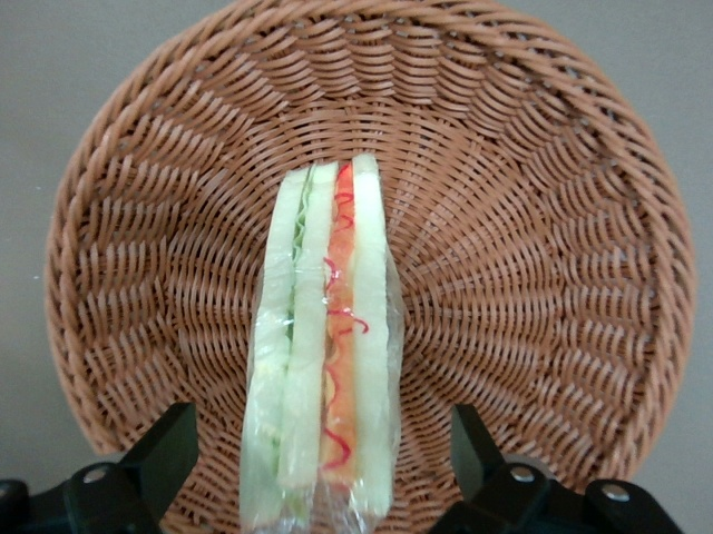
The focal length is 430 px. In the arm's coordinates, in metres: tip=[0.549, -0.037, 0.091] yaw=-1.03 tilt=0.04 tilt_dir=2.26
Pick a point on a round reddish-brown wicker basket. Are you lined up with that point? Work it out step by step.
Round reddish-brown wicker basket: pixel (540, 238)
Where the gripper would land: (327, 410)
Gap right in the picture ≈ 0.104 m
Gap up in the picture ≈ 0.057 m
Picture right, in the arm's axes = (cos(yaw), sin(yaw)) = (cos(-1.03), sin(-1.03)) = (0.515, -0.857)
Picture up, in the arm's axes = (-sin(yaw), cos(yaw)) = (0.857, 0.515)
Move = gap right × picture right + gap up × picture up = 0.104 × (0.515, -0.857) + 0.057 × (0.857, 0.515) = (0.102, -0.060) m
Target = tip + move = (0.549, -0.037) + (0.102, -0.060) = (0.651, -0.097) m
Length of the move = √(0.102² + (-0.060)²) = 0.118 m
Lined up (within 0.02 m)? 0.118 ≥ 0.02, so no
